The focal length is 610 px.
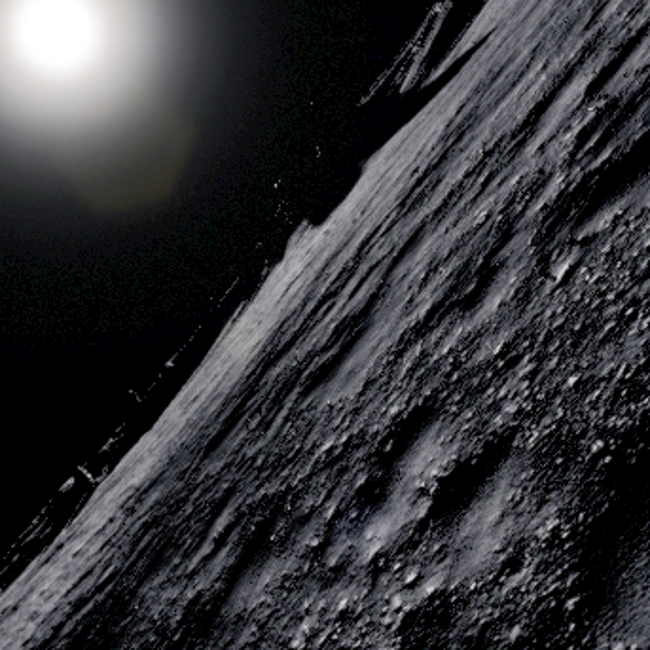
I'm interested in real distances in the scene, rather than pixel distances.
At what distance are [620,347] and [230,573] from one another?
429 cm

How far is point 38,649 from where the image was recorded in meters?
12.2

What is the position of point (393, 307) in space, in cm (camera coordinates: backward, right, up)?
(-671, 72, 12)

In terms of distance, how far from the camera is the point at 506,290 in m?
4.46

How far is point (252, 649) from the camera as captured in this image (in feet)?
13.8

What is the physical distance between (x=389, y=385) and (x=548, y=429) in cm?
228

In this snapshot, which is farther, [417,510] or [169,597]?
[169,597]

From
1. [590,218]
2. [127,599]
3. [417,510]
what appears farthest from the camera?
[127,599]

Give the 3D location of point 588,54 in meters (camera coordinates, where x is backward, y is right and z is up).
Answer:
(-6.60, 2.54, 2.55)

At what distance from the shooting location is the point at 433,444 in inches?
153

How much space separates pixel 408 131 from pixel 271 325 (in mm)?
7504

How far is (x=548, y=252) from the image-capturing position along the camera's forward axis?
429 cm

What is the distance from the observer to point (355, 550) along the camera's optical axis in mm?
3856

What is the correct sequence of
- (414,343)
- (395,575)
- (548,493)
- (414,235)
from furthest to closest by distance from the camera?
1. (414,235)
2. (414,343)
3. (395,575)
4. (548,493)

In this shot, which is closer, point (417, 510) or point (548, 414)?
point (548, 414)

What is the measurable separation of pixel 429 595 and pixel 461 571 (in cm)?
23

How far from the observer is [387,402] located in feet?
16.4

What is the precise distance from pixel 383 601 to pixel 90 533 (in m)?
18.5

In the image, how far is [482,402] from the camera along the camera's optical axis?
12.2ft

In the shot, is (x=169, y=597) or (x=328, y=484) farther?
(x=169, y=597)

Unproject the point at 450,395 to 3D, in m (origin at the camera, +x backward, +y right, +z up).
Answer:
(-4.14, 0.84, -0.51)

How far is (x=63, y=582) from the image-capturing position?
16.0 metres

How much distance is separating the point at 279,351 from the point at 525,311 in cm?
760
